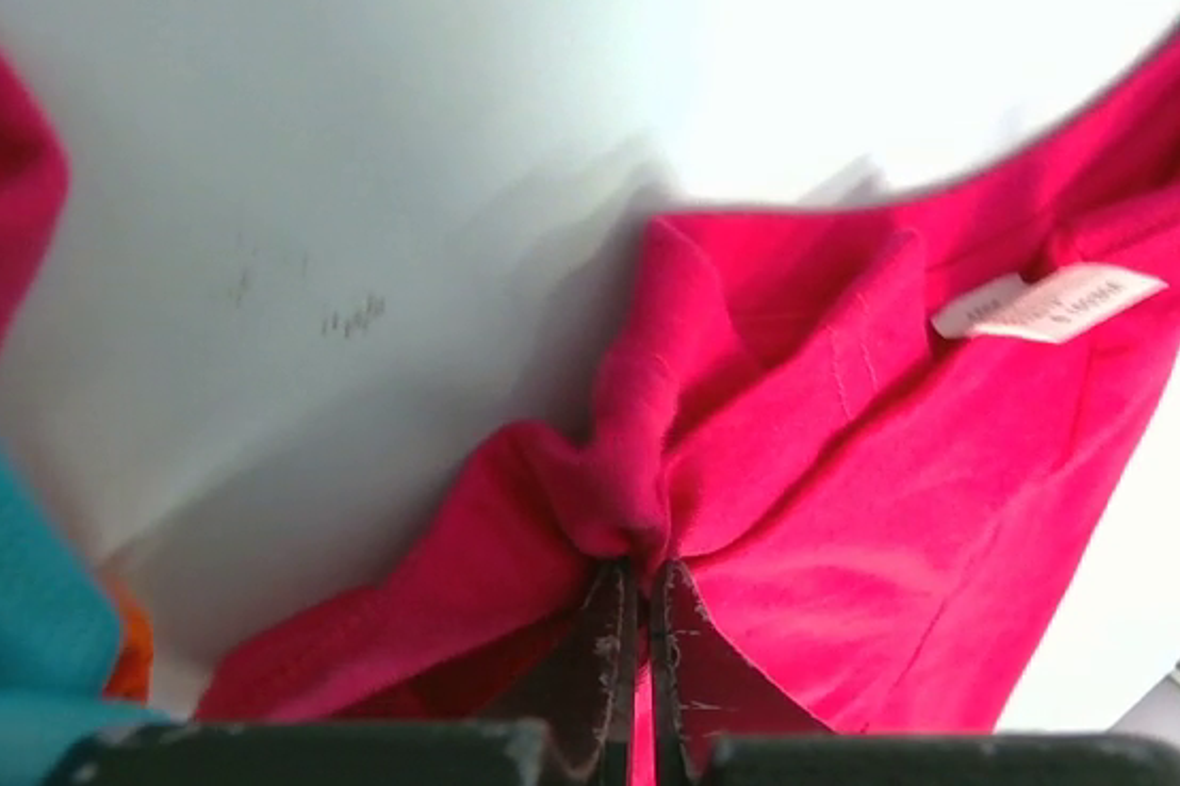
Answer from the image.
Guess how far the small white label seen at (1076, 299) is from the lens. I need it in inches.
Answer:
6.5 in.
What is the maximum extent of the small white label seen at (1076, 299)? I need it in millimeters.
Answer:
48 mm.
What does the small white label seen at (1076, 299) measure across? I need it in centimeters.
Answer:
1.3 cm.
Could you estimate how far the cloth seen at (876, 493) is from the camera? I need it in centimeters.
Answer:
18.5 cm.
